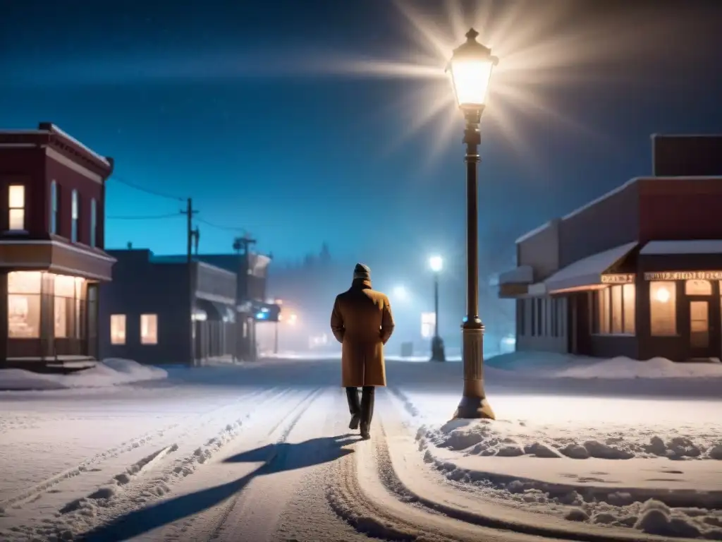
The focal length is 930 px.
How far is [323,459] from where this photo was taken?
9844 millimetres

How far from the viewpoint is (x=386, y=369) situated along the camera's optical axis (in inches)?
1499

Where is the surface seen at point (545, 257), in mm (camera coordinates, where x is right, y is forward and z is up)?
(9014, 45250, 638)

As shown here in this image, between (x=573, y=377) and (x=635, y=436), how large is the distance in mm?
19507

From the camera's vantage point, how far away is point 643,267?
2980cm

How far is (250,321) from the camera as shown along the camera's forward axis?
6825 centimetres

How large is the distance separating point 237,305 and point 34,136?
1431 inches

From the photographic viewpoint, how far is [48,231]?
91.9 feet

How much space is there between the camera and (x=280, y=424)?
45.0 feet

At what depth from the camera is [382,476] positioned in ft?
28.3

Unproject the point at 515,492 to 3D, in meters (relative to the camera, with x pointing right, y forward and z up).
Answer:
(1.26, 7.55, -1.81)

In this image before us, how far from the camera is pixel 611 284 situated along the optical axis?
32.0 m

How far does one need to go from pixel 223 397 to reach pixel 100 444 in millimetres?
8986

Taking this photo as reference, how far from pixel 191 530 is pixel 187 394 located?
50.6ft

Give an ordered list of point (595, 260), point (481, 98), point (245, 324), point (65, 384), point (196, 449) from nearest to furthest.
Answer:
point (196, 449) → point (481, 98) → point (65, 384) → point (595, 260) → point (245, 324)

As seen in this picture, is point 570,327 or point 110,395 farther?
point 570,327

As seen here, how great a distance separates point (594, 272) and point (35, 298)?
18.0m

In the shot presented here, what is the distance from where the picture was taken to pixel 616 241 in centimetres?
3322

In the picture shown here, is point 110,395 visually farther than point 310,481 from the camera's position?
Yes

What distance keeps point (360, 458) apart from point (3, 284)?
21.2 meters

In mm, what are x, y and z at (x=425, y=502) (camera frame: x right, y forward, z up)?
(517, 7410, -1849)

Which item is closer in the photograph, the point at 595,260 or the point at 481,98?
the point at 481,98

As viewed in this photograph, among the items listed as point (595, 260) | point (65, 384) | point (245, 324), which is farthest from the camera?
point (245, 324)
